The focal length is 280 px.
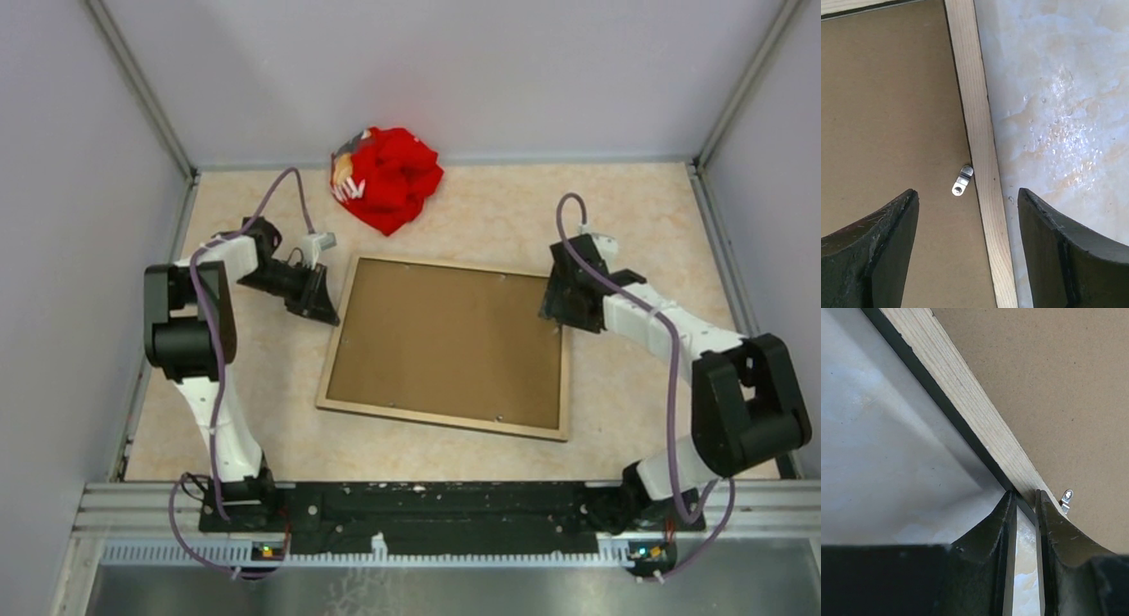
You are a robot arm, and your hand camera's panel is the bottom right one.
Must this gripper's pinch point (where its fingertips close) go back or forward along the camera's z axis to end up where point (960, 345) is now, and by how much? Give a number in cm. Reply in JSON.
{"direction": "back", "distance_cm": 1.9}

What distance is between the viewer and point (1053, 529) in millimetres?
88

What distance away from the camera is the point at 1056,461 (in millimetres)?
166

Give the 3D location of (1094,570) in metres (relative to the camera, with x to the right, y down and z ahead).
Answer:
(0.016, 0.014, 0.034)

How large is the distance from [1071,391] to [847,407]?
116mm

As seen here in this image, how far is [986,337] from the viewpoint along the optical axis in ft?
0.43

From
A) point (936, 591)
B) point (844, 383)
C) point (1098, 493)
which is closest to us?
point (936, 591)

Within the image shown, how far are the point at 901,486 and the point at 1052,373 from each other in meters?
0.10

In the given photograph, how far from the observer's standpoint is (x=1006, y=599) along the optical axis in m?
0.08

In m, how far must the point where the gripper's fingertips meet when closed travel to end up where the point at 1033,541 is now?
0.05

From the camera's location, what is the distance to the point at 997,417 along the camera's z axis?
12.6 cm

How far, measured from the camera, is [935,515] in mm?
146

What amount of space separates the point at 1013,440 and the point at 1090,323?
0.09 m

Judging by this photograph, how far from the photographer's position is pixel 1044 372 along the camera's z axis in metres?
0.15

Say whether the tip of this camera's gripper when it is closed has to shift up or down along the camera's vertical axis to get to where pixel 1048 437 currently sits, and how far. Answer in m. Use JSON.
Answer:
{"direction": "up", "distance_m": 0.034}

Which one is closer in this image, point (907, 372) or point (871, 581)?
point (871, 581)

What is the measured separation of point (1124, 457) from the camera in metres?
0.20

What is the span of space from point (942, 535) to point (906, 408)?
6.7cm

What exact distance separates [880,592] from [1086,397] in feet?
0.54

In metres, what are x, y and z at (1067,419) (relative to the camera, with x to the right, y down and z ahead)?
(0.056, -0.026, 0.162)

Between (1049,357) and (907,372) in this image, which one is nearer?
(907,372)

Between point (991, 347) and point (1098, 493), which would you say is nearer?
point (991, 347)

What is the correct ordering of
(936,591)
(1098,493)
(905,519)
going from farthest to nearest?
(1098,493)
(905,519)
(936,591)

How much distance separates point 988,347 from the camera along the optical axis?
133 millimetres

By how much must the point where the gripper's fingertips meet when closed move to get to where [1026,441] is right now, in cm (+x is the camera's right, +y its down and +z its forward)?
(0.2, -3.1, 0.6)

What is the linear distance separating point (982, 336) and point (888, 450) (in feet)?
0.22

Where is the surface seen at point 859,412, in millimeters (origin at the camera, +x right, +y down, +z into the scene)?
(-46, -20, 121)
